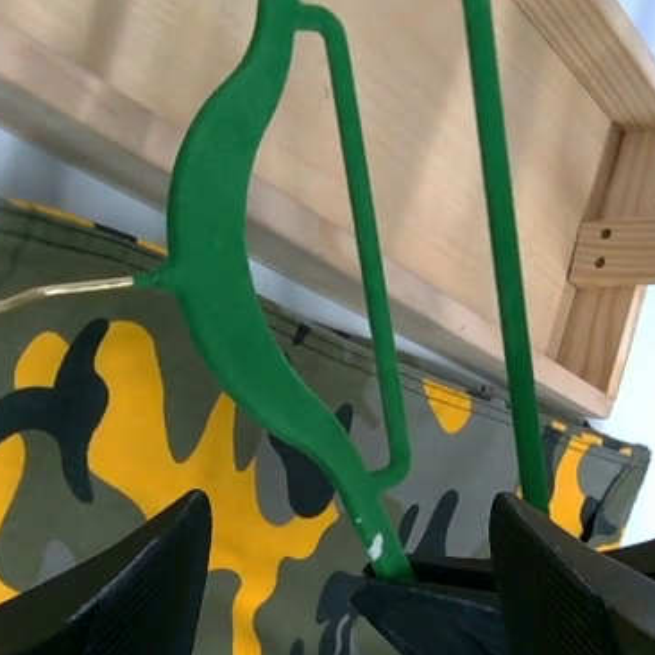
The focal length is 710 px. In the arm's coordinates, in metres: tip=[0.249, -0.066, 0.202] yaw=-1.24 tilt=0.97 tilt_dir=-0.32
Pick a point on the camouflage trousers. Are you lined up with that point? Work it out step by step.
Camouflage trousers: pixel (13, 441)
Going straight down, the gripper lands at: (76, 416)
Gap right in the picture ≈ -0.022 m
Gap up in the picture ≈ -0.007 m
Picture right, in the arm's axes = (cos(yaw), sin(yaw)) = (cos(-1.24), sin(-1.24)) = (0.325, -0.946)
Picture up, in the arm's axes = (-sin(yaw), cos(yaw)) = (0.946, 0.325)
Move = gap right × picture right + gap up × picture up = -0.022 × (0.325, -0.946) + (-0.007) × (0.946, 0.325) = (-0.014, 0.019) m
Target = tip + move = (0.249, -0.066) + (-0.014, 0.019) = (0.235, -0.047) m
Length of the move = √((-0.014)² + 0.019²) = 0.024 m
Lined up (within 0.02 m)? 0.024 ≥ 0.02, so no
